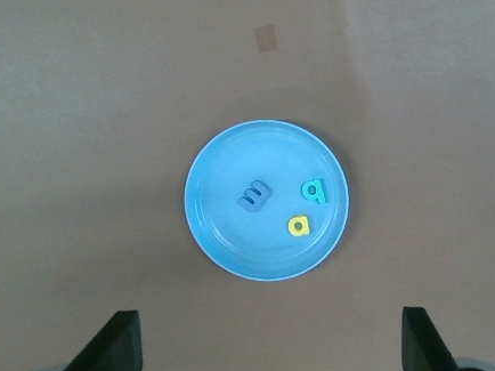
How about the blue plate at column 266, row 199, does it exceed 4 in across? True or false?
True
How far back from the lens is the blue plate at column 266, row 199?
21.7 in
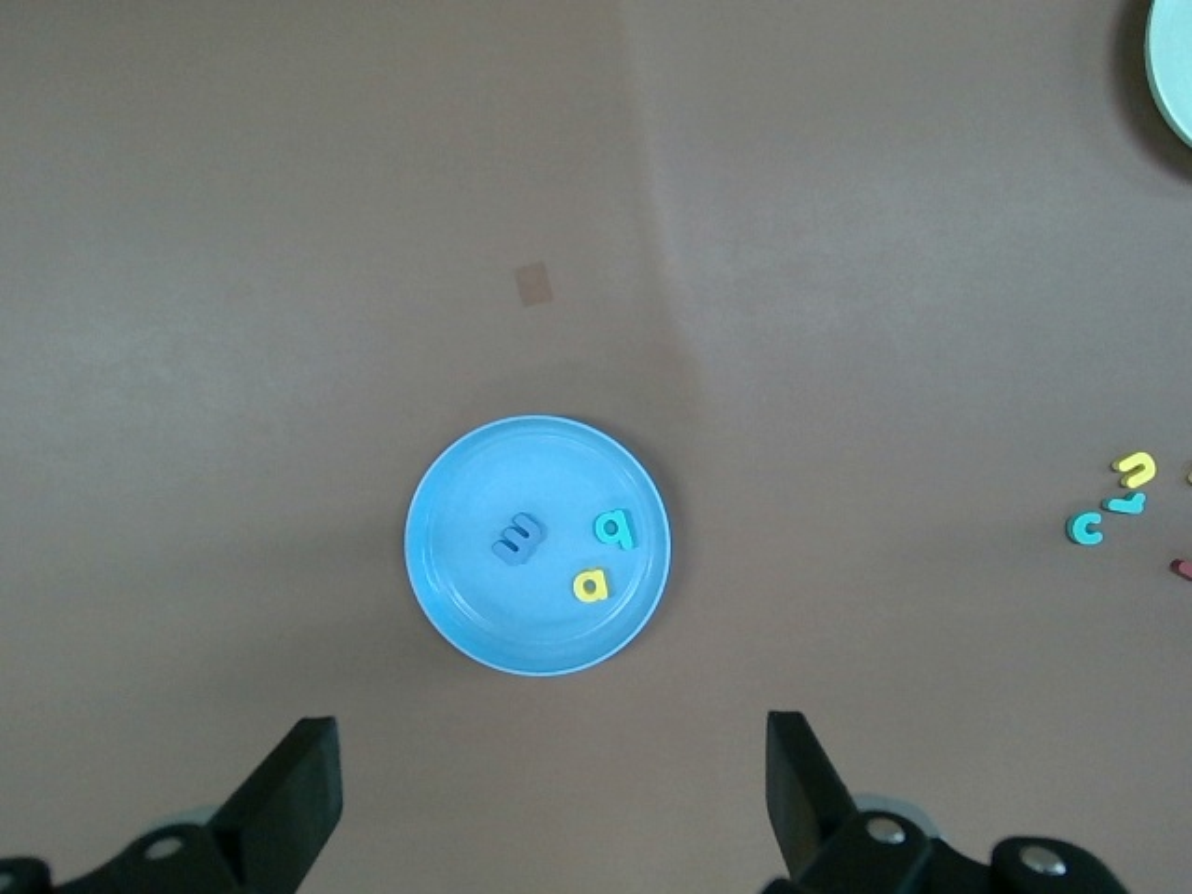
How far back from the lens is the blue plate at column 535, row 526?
21.8 in
